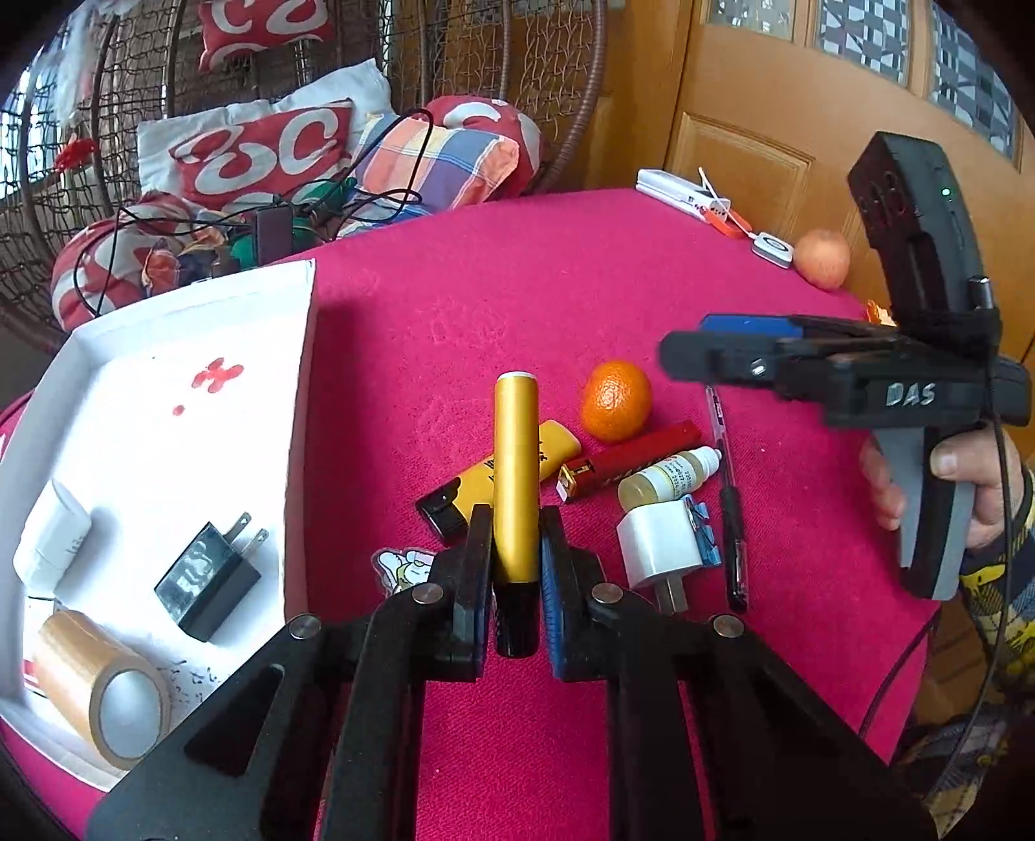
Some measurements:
(1) A lid slides in horizontally and hides the wooden door near column 764, row 143 only after hiding the yellow lighter near column 516, row 492. From which side of the image does it enter: right or left?
Solution: Left.
(2) Between the wooden door near column 764, row 143 and the yellow lighter near column 516, row 492, which has the smaller pixel column number, counting from the image's left edge: the yellow lighter near column 516, row 492 or the wooden door near column 764, row 143?
Solution: The yellow lighter.
(3) Which has less clearance from the photo's top edge, the yellow lighter near column 516, row 492 or the wooden door near column 764, row 143?
Solution: The wooden door.
